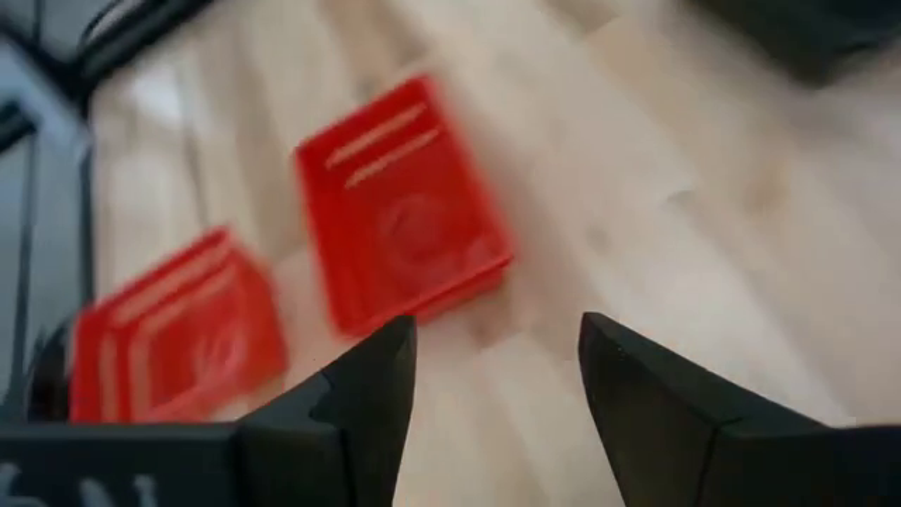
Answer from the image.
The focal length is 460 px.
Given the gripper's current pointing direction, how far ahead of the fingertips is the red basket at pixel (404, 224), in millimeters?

The forward distance from the fingertips along the tool axis to the red basket at pixel (404, 224) is 232 mm.

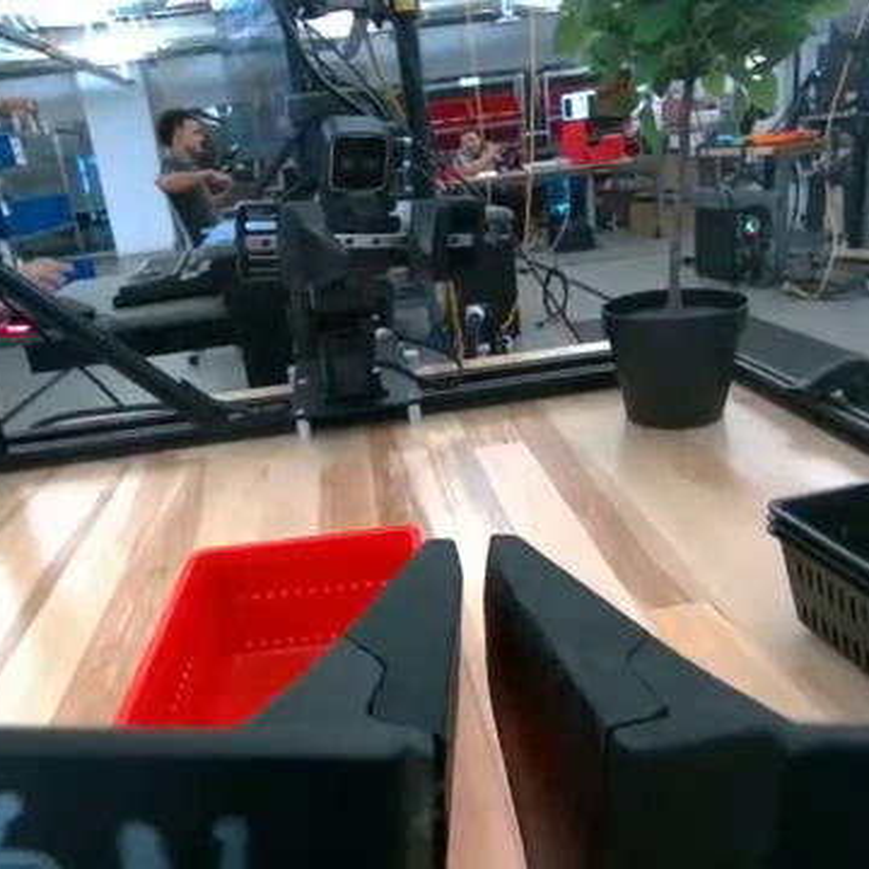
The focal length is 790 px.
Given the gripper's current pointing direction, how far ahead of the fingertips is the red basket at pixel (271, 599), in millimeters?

The forward distance from the fingertips along the tool axis to the red basket at pixel (271, 599) is 242 mm.

